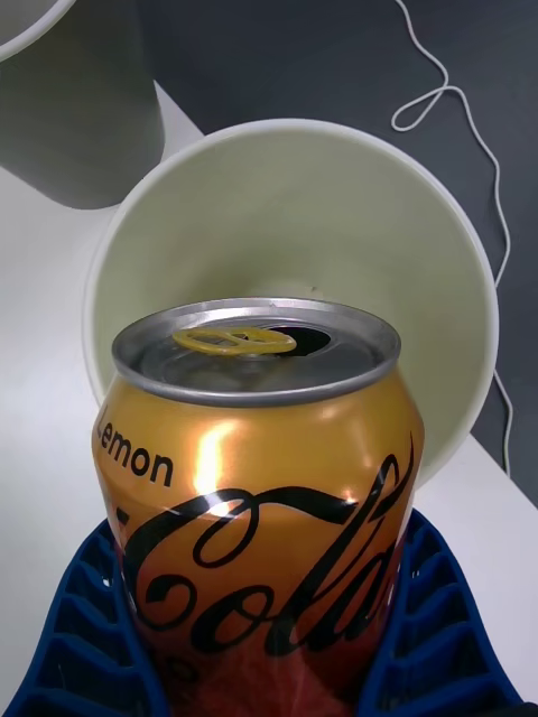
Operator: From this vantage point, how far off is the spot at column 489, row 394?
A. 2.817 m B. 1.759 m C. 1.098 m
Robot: C. 1.098 m
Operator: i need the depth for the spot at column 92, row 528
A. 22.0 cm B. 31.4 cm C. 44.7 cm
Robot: C. 44.7 cm
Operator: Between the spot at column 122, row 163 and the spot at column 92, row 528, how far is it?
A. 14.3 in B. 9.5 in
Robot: A. 14.3 in
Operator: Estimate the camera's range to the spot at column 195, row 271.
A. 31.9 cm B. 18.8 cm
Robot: A. 31.9 cm
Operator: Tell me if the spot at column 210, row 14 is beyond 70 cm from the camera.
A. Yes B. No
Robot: A. Yes
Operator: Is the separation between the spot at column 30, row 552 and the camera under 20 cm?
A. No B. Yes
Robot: A. No
